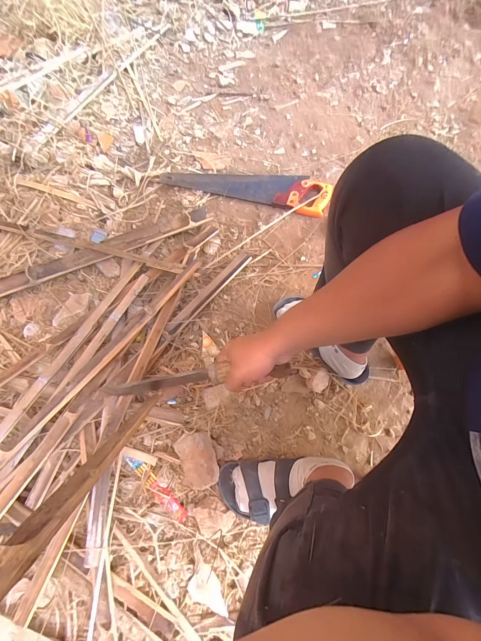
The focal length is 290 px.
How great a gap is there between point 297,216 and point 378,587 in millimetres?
829

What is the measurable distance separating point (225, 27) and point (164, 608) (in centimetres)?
205.3

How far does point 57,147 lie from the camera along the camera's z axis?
98.3 centimetres

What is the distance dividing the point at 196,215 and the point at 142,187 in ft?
0.867

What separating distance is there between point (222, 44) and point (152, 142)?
710 millimetres

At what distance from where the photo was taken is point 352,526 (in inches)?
10.27

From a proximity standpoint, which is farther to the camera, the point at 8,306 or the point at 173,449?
the point at 8,306

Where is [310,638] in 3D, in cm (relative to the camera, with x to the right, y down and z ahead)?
(3.2, 14.7, 13.3)

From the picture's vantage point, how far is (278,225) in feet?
2.819

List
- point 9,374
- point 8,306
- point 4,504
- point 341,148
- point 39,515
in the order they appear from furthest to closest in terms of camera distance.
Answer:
point 341,148 → point 8,306 → point 9,374 → point 4,504 → point 39,515

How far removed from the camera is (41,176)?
2.996 feet

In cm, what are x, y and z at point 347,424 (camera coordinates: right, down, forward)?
(24.6, 23.8, 66.1)

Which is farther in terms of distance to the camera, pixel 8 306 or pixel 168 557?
pixel 8 306

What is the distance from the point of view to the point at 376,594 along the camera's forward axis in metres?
0.213

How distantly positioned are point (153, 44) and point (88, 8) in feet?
1.133

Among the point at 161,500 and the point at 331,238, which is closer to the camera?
the point at 331,238

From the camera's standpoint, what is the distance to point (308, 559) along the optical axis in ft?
0.781

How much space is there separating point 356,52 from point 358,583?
174.3cm

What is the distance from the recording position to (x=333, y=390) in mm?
683

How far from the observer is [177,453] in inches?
22.87

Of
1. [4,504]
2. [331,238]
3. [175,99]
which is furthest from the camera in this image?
[175,99]

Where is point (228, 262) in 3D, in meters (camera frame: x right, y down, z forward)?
(-0.034, -0.162, 0.805)

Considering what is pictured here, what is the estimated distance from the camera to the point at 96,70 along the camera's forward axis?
1202mm
